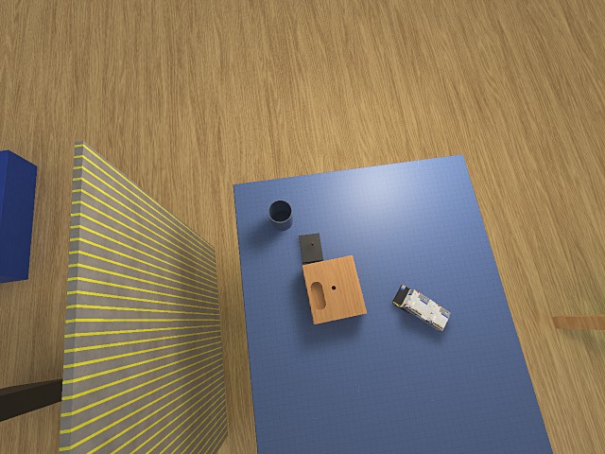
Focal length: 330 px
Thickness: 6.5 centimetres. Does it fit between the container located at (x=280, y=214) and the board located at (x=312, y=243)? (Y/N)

N

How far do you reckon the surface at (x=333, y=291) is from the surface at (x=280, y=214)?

Roughly 30.4 centimetres

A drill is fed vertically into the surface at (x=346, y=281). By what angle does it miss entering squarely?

Roughly 0°

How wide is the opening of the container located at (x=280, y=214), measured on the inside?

Roughly 6.7 centimetres

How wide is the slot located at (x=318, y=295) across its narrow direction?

Roughly 3.4 centimetres

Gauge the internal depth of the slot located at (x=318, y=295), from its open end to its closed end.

Roughly 1.8 centimetres

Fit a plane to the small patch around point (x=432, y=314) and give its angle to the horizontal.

Roughly 9°

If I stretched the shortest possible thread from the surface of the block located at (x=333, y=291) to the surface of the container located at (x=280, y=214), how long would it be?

Roughly 13.2 centimetres

